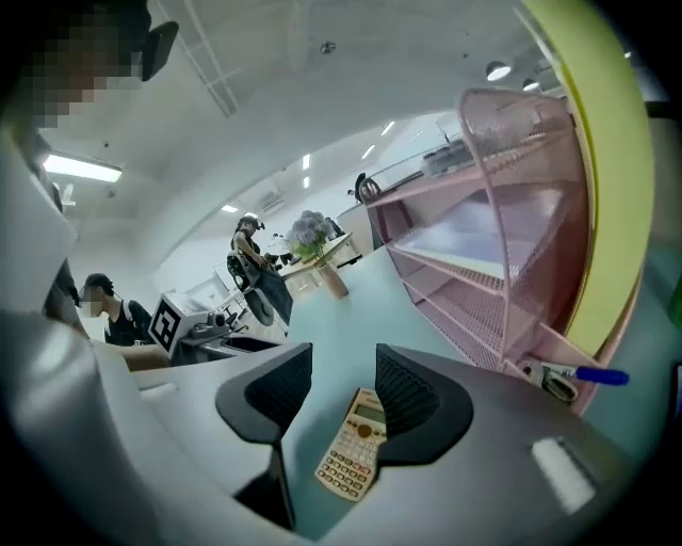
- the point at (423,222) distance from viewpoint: 81.5 cm
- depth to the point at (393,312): 36.2 cm
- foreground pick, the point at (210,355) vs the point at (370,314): The point at (210,355)
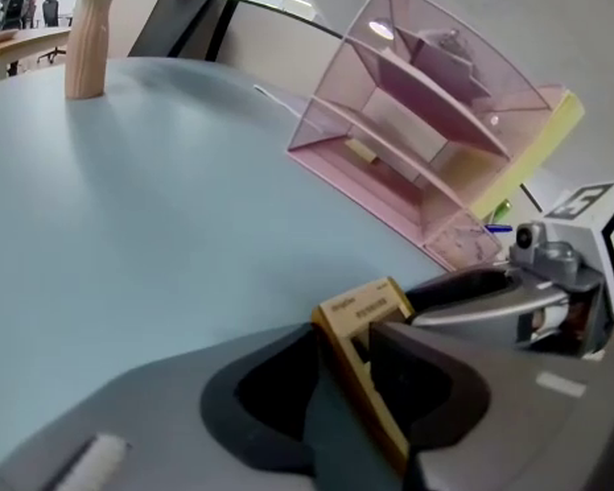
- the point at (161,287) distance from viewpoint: 9.5 cm
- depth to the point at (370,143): 49.3 cm
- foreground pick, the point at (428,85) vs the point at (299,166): The point at (428,85)
